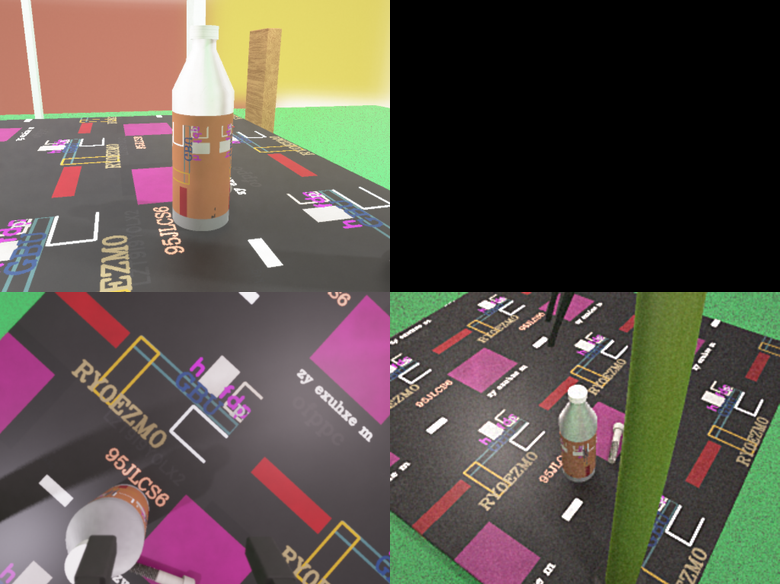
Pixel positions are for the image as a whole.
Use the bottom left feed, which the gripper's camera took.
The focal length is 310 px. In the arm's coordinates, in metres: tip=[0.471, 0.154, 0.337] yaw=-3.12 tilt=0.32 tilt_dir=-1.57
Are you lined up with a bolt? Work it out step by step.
Bolt: pixel (166, 578)
Where the gripper would land: (165, 482)
Gap right in the picture ≈ 0.002 m
Gap up in the picture ≈ -0.126 m
Picture right, in the arm's axes = (cos(yaw), sin(yaw)) = (cos(-3.12), sin(-3.12)) = (-1.000, -0.022)
Picture up, in the arm's axes = (-sin(yaw), cos(yaw)) = (0.022, -1.000)
Move = gap right × picture right + gap up × picture up = 0.002 × (-1.000, -0.022) + (-0.126) × (0.022, -1.000) = (-0.005, 0.126) m
Goal = tip + move = (0.471, 0.154) + (-0.005, 0.126) = (0.466, 0.280) m
Length of the move = √((-0.005)² + 0.126²) = 0.126 m
Lined up (within 0.02 m)? 0.126 ≥ 0.02, so no
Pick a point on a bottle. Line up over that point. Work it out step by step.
Bottle: pixel (110, 520)
Where the gripper would land: (165, 482)
Gap right in the picture ≈ -0.048 m
Gap up in the picture ≈ -0.016 m
Picture right, in the arm's axes = (cos(yaw), sin(yaw)) = (cos(-3.12), sin(-3.12)) = (-1.000, -0.022)
Picture up, in the arm's axes = (-sin(yaw), cos(yaw)) = (0.022, -1.000)
Move = gap right × picture right + gap up × picture up = -0.048 × (-1.000, -0.022) + (-0.016) × (0.022, -1.000) = (0.048, 0.017) m
Goal = tip + move = (0.471, 0.154) + (0.048, 0.017) = (0.519, 0.171) m
Length of the move = √(0.048² + 0.017²) = 0.051 m
Lined up already (within 0.02 m)? 0.051 ≥ 0.02, so no
